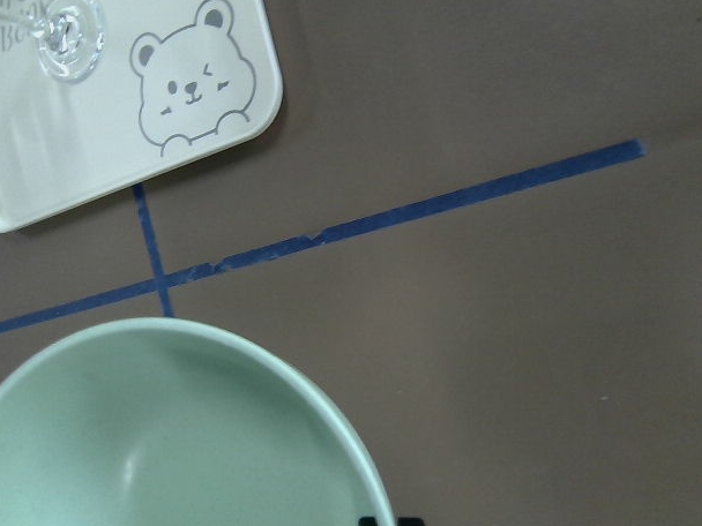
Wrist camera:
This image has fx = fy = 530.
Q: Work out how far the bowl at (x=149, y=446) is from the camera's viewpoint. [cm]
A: about 19.0 cm
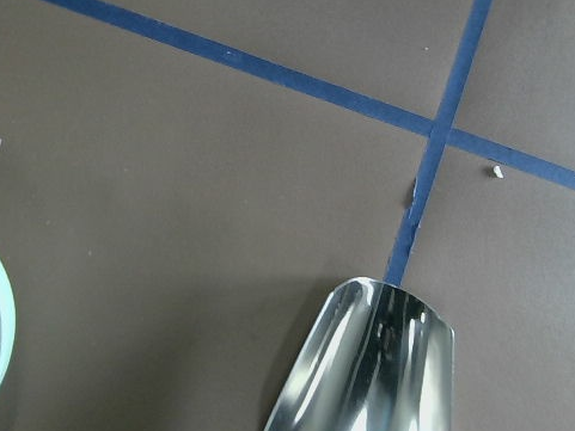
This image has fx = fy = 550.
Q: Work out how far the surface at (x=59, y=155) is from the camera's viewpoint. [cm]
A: about 28.8 cm
